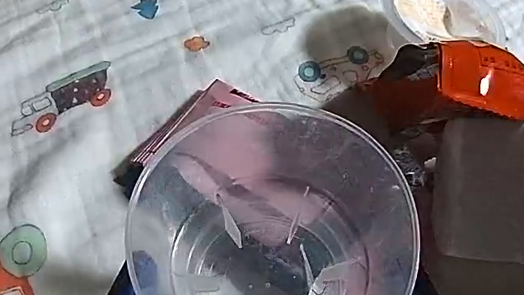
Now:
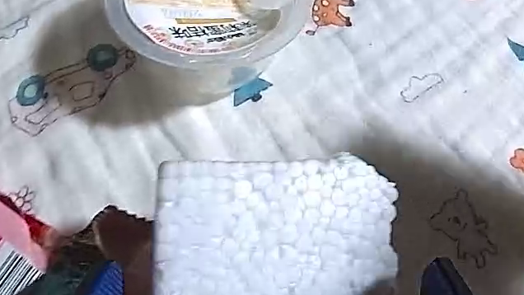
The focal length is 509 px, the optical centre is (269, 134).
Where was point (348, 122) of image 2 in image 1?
hidden
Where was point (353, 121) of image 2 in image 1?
hidden
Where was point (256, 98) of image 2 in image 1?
hidden
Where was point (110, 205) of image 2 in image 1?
hidden
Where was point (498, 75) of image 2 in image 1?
out of view
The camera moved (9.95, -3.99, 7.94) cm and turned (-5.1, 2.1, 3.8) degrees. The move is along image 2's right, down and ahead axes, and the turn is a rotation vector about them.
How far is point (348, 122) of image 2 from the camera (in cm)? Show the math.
In image 1: hidden, so can't triangulate
Depth by eye ≈ 18.2 cm
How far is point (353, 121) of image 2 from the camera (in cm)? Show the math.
In image 1: hidden, so can't triangulate
Depth by eye ≈ 18.3 cm
